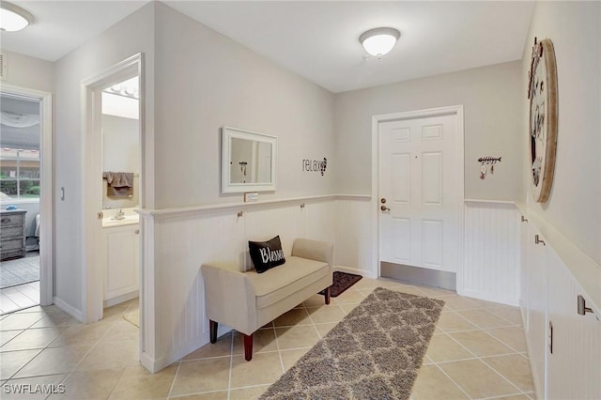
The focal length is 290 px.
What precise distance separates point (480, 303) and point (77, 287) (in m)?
3.97

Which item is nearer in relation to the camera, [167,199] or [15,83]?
[167,199]

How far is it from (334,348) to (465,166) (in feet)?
7.92

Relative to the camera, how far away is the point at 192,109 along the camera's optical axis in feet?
7.17

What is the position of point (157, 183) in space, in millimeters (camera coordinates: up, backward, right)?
(110, -1960, -958)

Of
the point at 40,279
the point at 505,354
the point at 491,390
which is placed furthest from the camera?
the point at 40,279

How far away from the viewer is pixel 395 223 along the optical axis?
3.78 meters

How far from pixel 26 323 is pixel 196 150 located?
2.25m

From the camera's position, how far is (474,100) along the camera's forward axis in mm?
3182

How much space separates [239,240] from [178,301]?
0.70 m

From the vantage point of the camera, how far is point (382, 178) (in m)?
3.85

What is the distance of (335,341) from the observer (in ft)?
7.61

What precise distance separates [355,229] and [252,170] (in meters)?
1.90

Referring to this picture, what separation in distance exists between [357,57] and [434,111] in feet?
3.84

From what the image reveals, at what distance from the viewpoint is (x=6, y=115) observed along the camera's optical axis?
470cm

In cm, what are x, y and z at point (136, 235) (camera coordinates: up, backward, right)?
(-38, -313, -175)

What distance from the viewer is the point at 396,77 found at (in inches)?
135

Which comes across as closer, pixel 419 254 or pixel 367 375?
pixel 367 375

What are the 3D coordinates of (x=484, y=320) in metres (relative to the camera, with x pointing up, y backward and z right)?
(-1.10, -2.68, 1.68)

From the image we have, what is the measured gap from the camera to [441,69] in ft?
10.5

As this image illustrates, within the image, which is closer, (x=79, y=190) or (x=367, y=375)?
(x=367, y=375)

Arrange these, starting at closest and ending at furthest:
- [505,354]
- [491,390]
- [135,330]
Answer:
[491,390]
[505,354]
[135,330]

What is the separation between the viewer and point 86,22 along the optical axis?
220 centimetres
